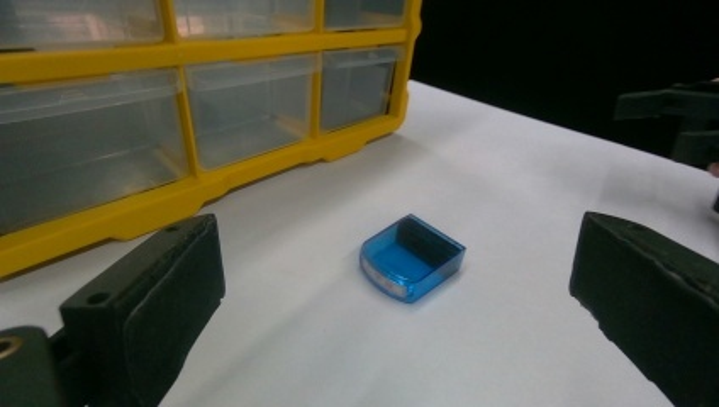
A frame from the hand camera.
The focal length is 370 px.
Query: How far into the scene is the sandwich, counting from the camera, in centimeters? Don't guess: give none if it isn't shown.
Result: none
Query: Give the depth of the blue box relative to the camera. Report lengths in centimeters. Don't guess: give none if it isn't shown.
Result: 25.6 cm
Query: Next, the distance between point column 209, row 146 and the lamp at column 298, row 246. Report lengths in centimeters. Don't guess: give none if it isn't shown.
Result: none
